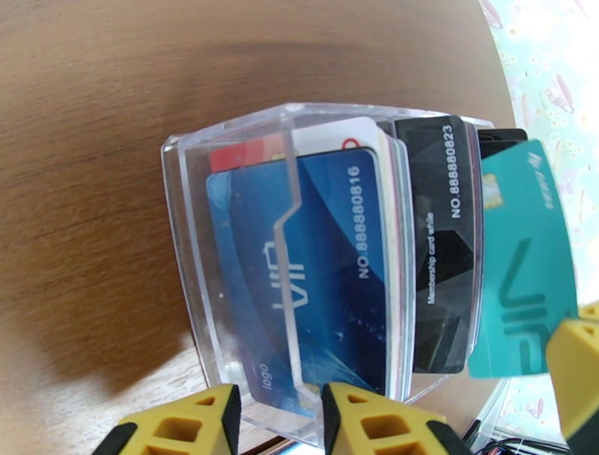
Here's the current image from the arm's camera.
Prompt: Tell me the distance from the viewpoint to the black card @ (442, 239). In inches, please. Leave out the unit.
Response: 3.1

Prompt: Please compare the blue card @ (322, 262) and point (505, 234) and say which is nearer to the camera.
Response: blue card @ (322, 262)

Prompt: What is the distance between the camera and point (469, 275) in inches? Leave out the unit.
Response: 3.1

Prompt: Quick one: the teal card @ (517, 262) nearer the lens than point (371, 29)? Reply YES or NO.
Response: YES

